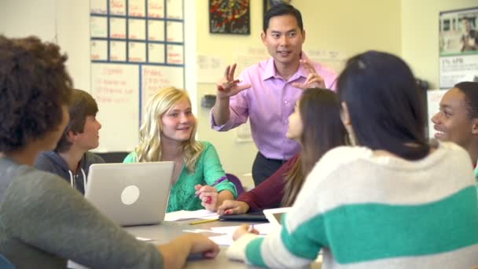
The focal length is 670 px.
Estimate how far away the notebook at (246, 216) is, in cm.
235.7
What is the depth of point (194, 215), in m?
2.54
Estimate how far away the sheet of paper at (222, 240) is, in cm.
192.3
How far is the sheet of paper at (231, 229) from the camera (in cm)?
208.2
